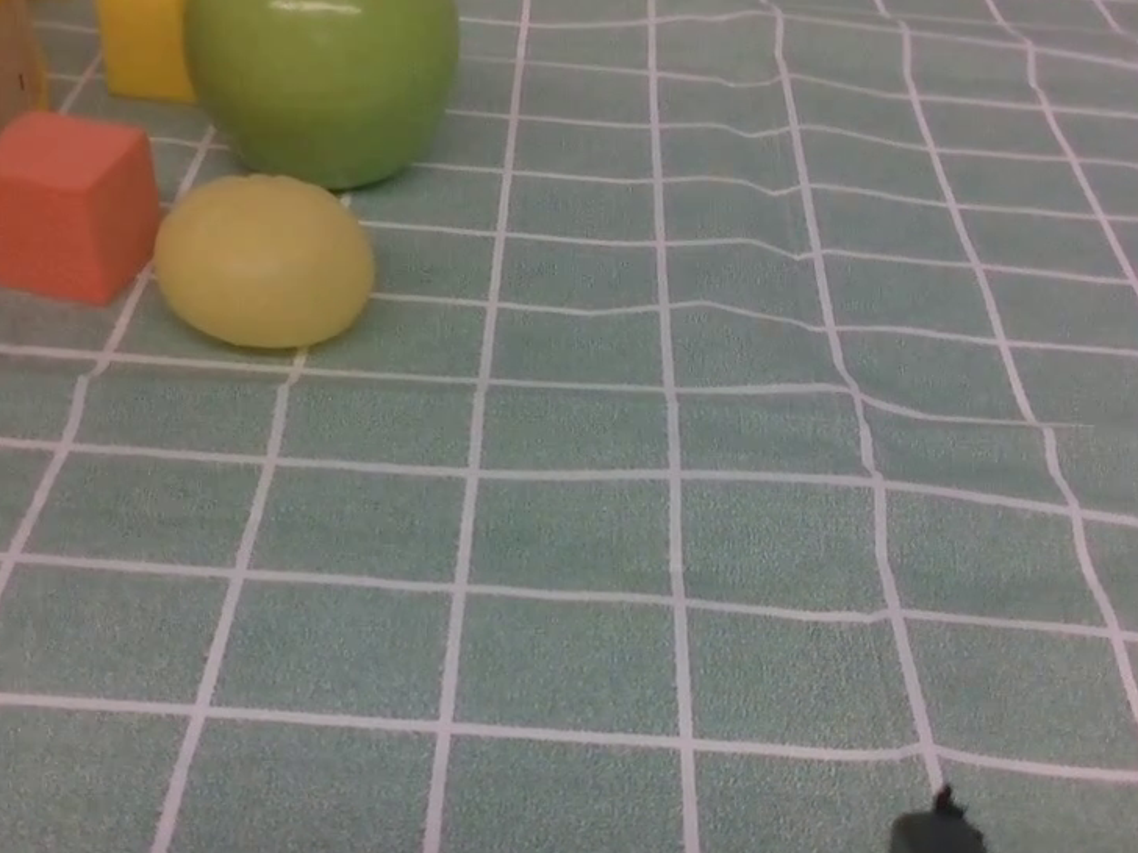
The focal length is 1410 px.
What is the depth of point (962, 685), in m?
0.29
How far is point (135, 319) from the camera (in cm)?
38.8
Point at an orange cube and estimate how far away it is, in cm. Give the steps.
Pixel: (60, 180)
Endpoints: (44, 295), (75, 118)
Apparent span = sqrt((75 - 44)^2 + (295 - 118)^2) = 180 px
Physical span: about 5.0 cm
Distance = focal length * physical span / apparent span = 1410 * 5.0 / 180 = 39.2 cm
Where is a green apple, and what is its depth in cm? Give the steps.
Pixel: (324, 63)
Endpoints: (194, 89), (450, 89)
Apparent span = 450 - 194 = 256 px
Physical span: about 7.7 cm
Distance = focal length * physical span / apparent span = 1410 * 7.7 / 256 = 42.4 cm
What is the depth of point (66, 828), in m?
0.26
